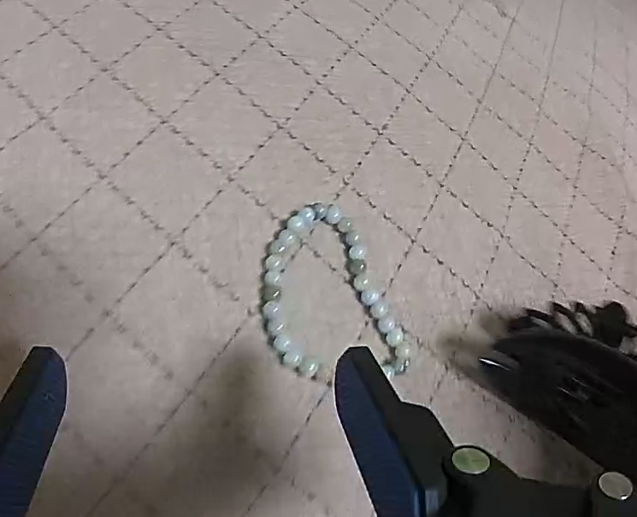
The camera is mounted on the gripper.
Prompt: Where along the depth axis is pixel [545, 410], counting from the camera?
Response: 17.7 cm

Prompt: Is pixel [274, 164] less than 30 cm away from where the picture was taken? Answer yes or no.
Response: yes

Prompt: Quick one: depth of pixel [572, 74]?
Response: 30.6 cm

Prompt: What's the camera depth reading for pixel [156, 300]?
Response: 15.6 cm

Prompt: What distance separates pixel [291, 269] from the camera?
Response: 17.8 cm

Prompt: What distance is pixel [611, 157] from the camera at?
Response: 28.0 cm

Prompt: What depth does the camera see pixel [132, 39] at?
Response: 19.8 cm

